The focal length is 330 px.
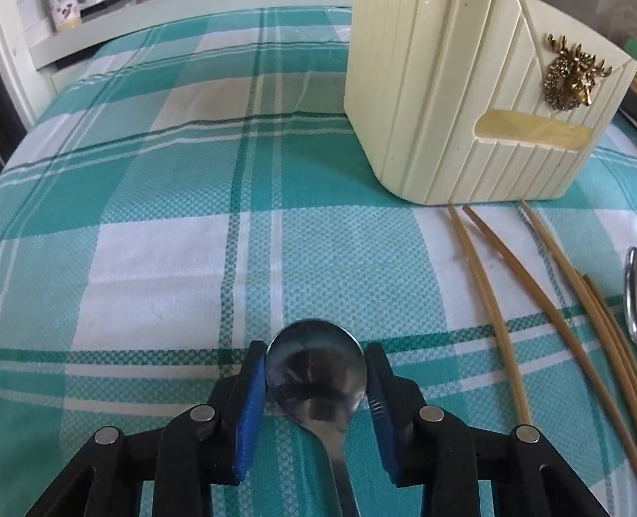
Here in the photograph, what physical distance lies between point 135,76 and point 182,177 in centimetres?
21.8

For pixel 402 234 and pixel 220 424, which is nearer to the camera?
pixel 220 424

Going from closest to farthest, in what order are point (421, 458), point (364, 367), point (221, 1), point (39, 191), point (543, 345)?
point (421, 458), point (364, 367), point (543, 345), point (39, 191), point (221, 1)

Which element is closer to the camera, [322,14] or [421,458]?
[421,458]

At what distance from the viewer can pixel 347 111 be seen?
21.8cm

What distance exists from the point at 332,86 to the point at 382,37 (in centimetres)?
12.2

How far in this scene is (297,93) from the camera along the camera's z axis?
24.2 cm

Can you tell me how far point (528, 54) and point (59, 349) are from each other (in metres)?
0.252

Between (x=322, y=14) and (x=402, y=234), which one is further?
(x=322, y=14)

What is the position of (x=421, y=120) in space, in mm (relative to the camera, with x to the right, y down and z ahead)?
(47, -63, 135)

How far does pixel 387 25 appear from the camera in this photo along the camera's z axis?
0.126 m

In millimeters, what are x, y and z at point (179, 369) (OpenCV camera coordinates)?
(-57, 45, 120)

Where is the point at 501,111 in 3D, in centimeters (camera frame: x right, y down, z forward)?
(8.5, -6.9, 12.4)

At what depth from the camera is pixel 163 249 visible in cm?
15.3

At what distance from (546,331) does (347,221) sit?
0.395 ft

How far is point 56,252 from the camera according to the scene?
0.149 meters

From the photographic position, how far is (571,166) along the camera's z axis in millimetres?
160

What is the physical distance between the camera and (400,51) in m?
0.124

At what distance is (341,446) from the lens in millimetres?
105

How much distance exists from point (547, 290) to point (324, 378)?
0.443 ft

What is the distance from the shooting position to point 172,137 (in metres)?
0.206

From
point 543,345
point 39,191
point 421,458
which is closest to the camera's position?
point 421,458

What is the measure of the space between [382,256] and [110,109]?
0.914ft
